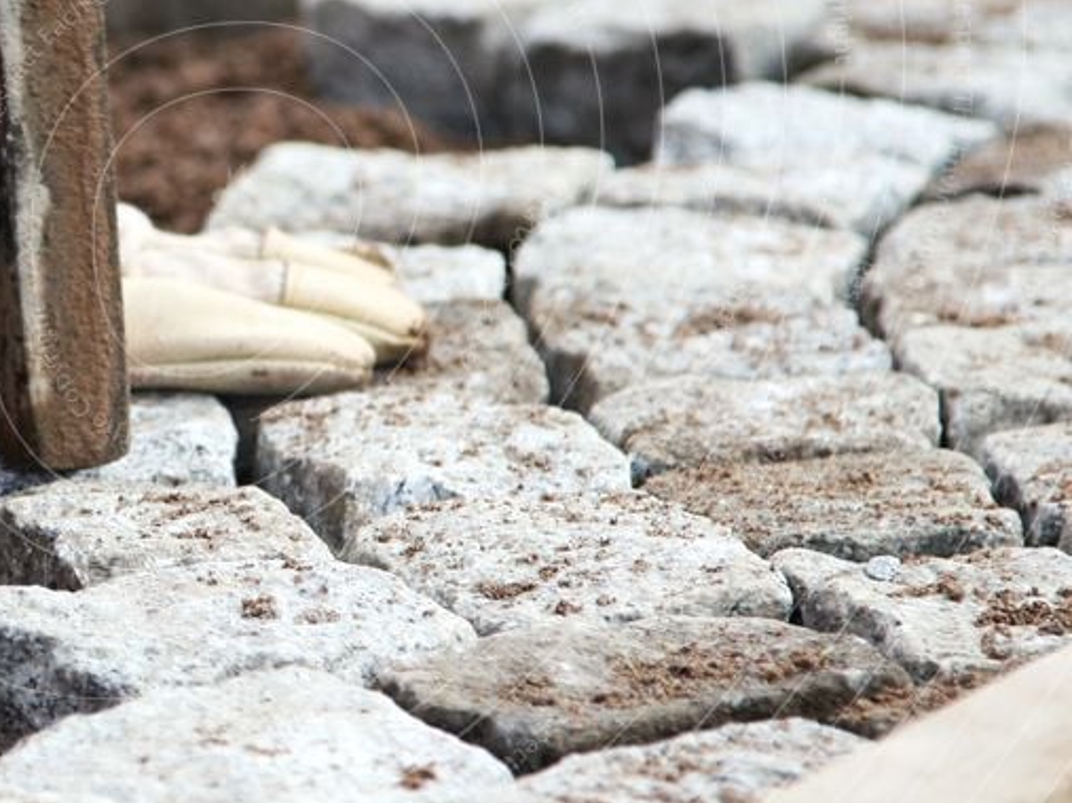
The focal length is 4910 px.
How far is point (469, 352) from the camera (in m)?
4.96
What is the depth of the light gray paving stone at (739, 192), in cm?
577.0
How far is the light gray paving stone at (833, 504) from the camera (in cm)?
421.9
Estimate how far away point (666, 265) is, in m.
5.41
